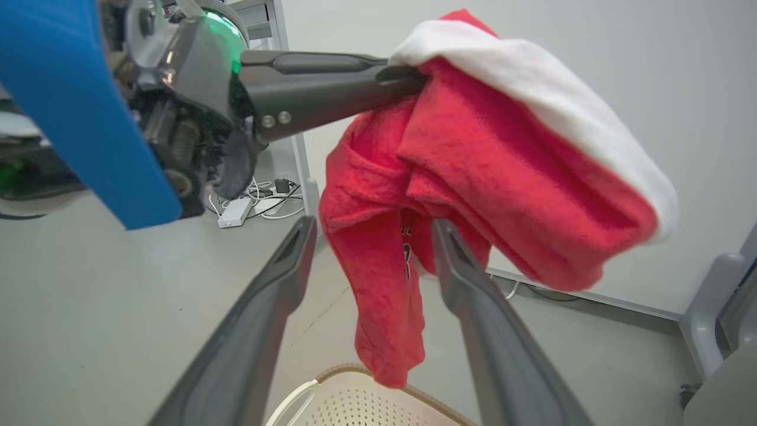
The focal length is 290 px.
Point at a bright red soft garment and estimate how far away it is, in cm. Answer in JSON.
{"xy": [503, 152], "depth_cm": 9.0}
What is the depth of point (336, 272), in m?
0.869
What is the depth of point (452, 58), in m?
0.093
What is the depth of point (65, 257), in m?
1.071
